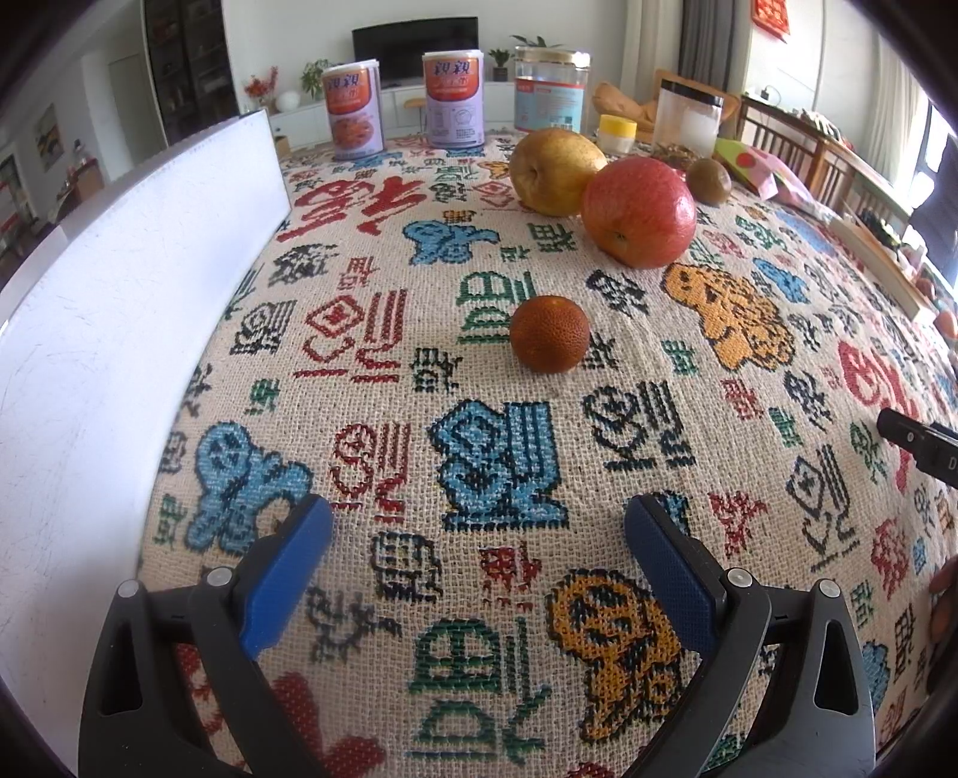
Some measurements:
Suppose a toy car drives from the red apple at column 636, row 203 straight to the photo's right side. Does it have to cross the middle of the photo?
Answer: No.
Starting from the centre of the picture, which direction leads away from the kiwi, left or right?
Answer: Left.
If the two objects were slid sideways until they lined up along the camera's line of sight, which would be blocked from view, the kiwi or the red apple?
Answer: The kiwi.
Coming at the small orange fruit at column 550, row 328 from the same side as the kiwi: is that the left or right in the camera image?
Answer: Right.
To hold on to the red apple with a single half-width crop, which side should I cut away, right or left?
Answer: Left.
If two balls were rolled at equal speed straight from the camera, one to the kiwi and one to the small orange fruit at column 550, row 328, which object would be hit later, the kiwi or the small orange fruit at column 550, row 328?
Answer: The kiwi.
